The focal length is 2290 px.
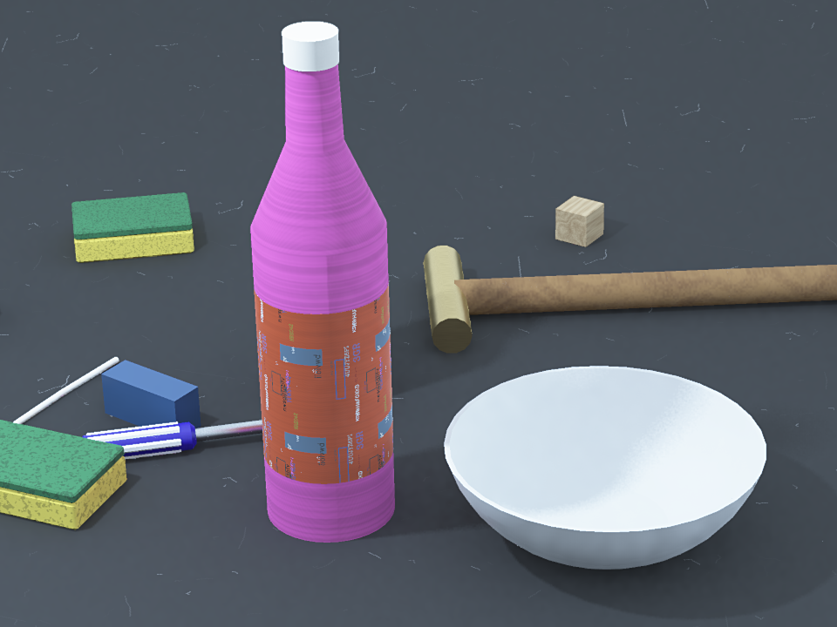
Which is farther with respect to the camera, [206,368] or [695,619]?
[206,368]

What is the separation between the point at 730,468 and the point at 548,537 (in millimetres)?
146

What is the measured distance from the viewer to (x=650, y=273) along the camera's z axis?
1572mm

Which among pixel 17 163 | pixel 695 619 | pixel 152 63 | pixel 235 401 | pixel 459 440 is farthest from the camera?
pixel 152 63

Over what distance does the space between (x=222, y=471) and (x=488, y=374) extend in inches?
7.95

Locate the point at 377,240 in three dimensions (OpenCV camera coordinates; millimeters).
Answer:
(-22, -40, 1260)

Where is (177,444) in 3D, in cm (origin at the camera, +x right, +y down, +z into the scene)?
(-14.9, 8.1, 141.2)

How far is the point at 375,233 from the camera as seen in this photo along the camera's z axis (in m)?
1.259

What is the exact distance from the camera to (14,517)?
1359 millimetres

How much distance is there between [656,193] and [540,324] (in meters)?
0.231

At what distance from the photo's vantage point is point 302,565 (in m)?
1.309

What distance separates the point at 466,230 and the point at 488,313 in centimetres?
14.3

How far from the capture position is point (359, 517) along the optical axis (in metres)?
1.327

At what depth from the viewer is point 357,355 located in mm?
1278

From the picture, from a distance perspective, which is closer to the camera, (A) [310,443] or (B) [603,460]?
(A) [310,443]

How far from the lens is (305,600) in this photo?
4.192 ft

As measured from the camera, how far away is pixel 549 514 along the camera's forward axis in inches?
52.91

